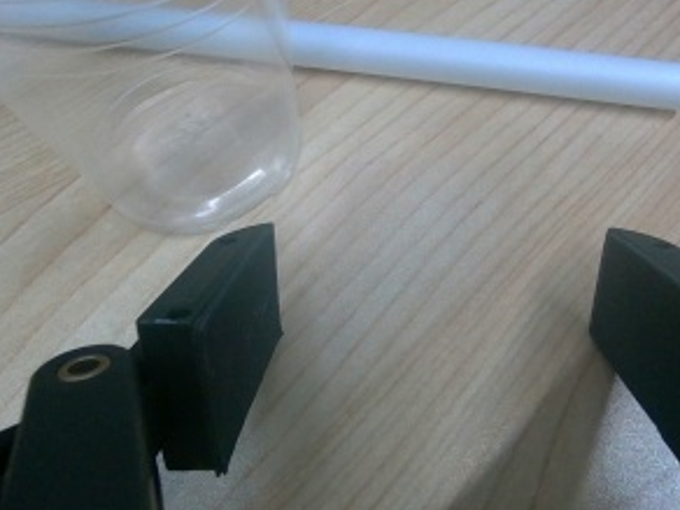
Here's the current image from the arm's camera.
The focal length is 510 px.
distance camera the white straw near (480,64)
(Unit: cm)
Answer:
around 12.6 cm
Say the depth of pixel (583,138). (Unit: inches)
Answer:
around 4.9 in
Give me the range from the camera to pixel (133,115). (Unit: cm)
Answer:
around 12.9 cm
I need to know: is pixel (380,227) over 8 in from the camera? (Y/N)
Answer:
N
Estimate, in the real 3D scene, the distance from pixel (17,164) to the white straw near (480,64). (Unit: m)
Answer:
around 0.119 m
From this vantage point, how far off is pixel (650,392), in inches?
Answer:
around 2.9 in
